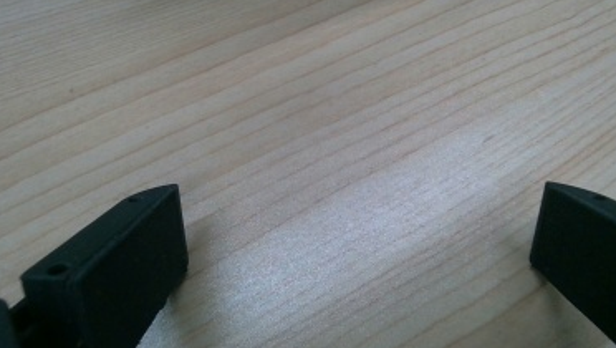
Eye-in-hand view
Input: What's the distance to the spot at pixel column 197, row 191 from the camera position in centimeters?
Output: 14.2 cm
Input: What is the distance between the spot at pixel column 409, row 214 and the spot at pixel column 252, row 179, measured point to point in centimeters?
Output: 6.2 cm
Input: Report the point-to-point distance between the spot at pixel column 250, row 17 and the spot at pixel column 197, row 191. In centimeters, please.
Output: 9.9 cm
